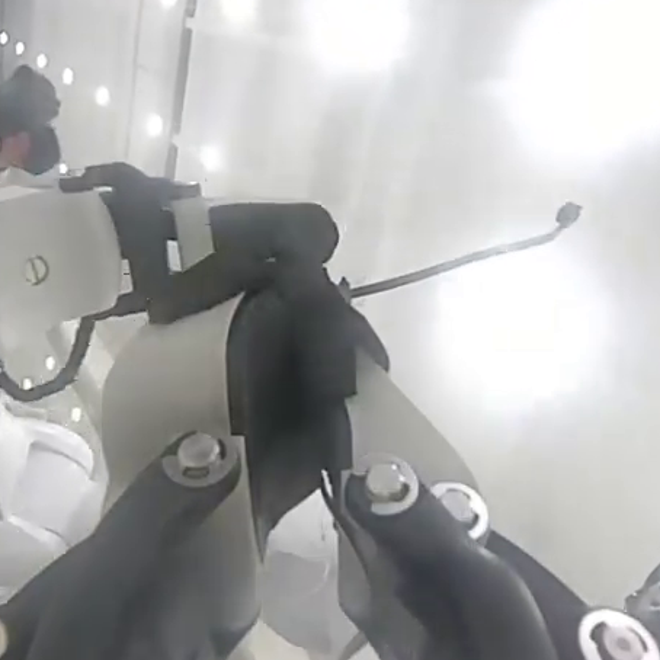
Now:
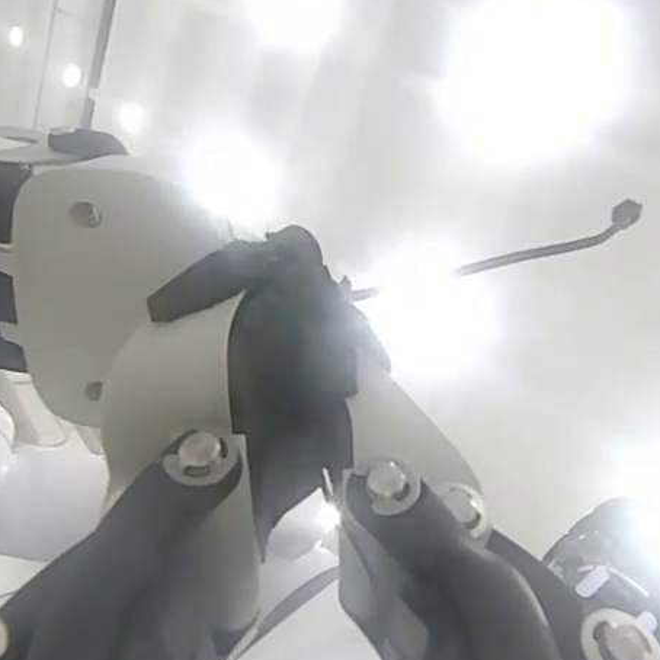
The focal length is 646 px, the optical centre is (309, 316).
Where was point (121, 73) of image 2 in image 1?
[199, 117]
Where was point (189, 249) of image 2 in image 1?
moved
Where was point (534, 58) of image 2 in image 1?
[611, 50]
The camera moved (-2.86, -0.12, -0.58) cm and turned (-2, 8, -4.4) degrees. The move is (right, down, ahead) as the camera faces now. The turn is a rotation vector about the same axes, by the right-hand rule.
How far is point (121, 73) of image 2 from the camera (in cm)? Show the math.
Same point in image 1: (199, 117)
Lens distortion: small
Without the rotation = (199, 117) rotated by (2, -8, 4.4) degrees = (119, 73)
Parallax in x = 119 − 121 = -2 px, too small to triangulate
Estimated depth ≈ 593.1 cm
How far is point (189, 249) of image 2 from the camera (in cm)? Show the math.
Same point in image 1: it moved, so can't triangulate
Estimated depth ≈ 13.5 cm
